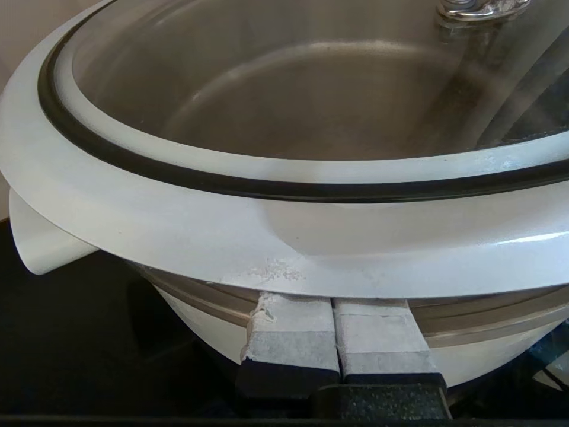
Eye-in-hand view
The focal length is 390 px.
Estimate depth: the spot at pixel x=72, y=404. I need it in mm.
Approximately 228 mm
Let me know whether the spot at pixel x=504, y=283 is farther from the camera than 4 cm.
Yes
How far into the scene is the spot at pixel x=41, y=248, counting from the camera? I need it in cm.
Approximately 17.4 cm
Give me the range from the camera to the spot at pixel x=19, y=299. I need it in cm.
Approximately 28.1 cm
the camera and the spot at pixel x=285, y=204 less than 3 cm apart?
No
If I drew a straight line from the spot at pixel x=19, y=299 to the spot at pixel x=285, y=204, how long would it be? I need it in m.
Approximately 0.286 m
